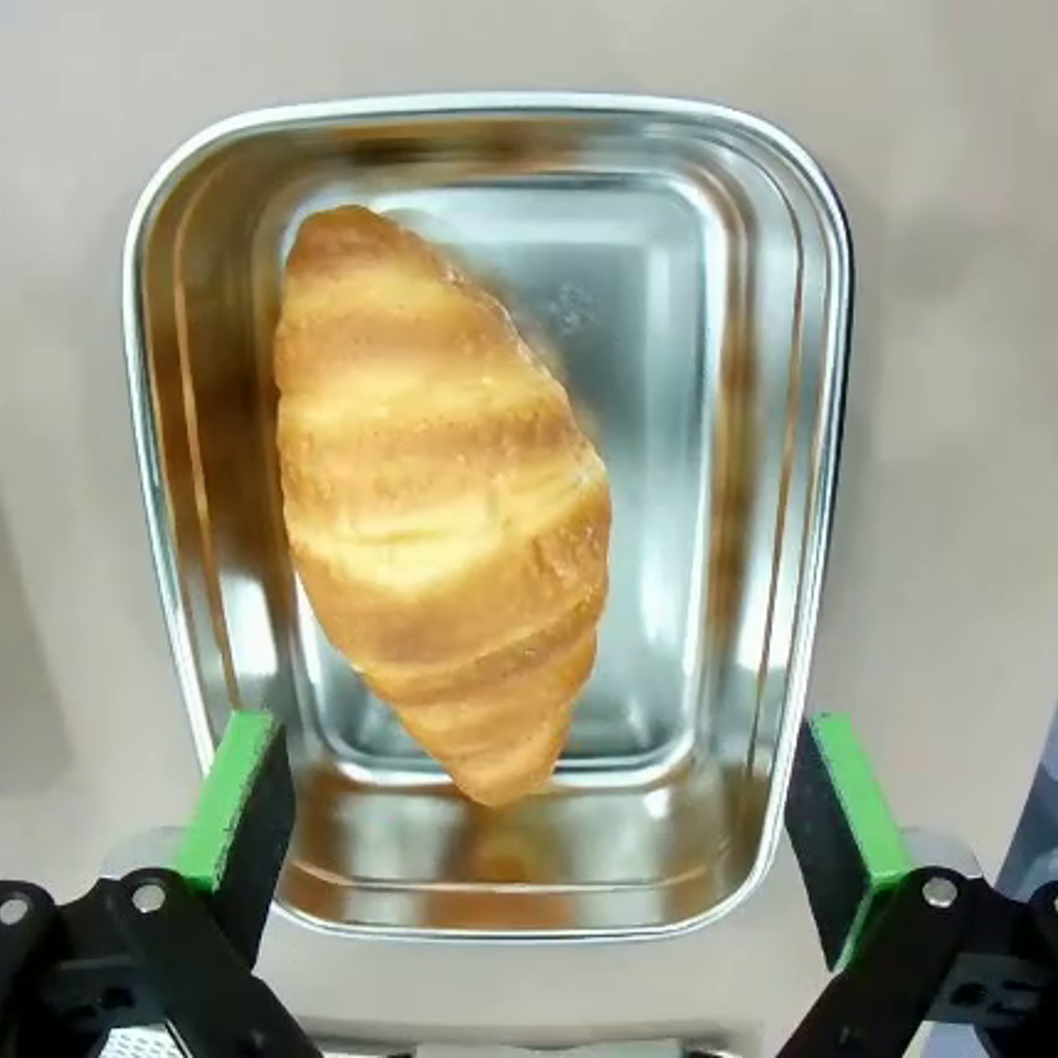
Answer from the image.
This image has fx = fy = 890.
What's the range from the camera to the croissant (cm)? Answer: 16.5 cm
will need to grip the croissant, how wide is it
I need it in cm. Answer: 6.6 cm
